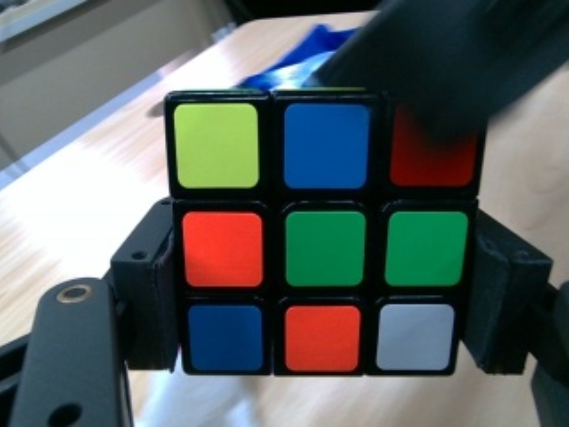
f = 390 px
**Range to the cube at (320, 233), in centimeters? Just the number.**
8.1

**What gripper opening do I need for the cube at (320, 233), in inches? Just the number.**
0.6

